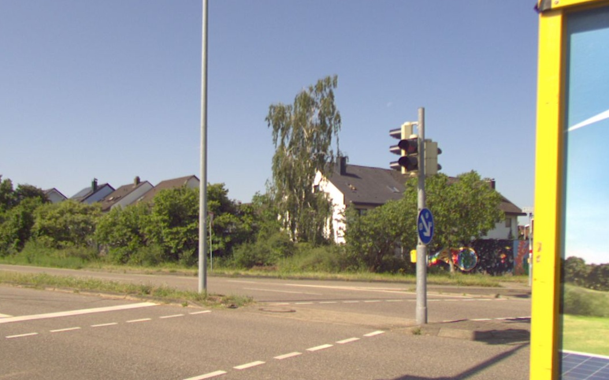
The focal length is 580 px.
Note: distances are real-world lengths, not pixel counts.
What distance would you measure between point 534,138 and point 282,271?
2853 cm

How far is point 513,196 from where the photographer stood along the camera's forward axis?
211cm

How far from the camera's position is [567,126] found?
6.68ft

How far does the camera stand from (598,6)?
2016mm

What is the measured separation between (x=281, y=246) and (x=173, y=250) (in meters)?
6.35

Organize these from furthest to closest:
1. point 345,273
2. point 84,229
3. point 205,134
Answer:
1. point 84,229
2. point 345,273
3. point 205,134

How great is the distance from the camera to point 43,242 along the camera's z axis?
43255 millimetres

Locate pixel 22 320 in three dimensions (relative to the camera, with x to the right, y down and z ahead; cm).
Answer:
(-488, 218, 942)

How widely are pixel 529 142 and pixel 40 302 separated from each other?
39.4ft

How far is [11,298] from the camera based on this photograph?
502 inches

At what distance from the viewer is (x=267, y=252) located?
109 feet

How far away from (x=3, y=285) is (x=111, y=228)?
2108cm

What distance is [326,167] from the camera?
4033cm

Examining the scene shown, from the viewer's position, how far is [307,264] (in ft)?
99.3

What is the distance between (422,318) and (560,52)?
30.7ft

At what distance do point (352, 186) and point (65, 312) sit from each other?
5455 cm

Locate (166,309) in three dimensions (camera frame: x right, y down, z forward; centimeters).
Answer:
(-276, 231, 1114)

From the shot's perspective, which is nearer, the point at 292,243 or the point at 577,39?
the point at 577,39

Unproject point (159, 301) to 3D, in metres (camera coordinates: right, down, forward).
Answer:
(-3.09, 2.32, 11.90)

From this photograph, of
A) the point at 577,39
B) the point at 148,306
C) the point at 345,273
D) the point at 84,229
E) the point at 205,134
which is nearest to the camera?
the point at 577,39

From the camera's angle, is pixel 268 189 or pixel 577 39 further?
pixel 268 189

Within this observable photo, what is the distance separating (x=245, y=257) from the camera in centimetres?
3224

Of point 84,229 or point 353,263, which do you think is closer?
point 353,263
